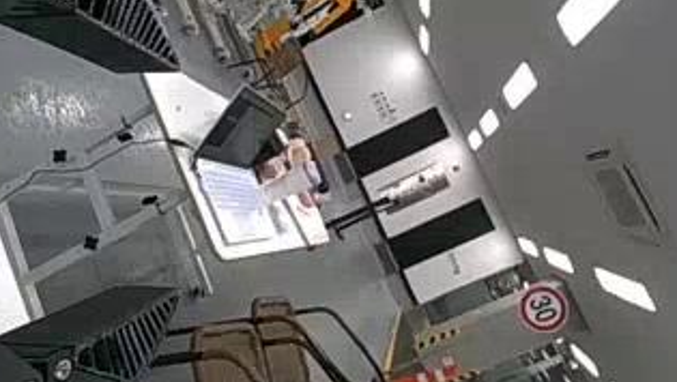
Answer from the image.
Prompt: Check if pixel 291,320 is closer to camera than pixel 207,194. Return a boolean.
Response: false

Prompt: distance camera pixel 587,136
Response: roughly 413 cm

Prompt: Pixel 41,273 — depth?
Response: roughly 131 cm

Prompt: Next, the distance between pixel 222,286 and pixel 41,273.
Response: roughly 134 cm

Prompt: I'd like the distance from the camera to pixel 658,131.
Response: roughly 302 cm

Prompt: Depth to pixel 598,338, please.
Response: roughly 694 cm

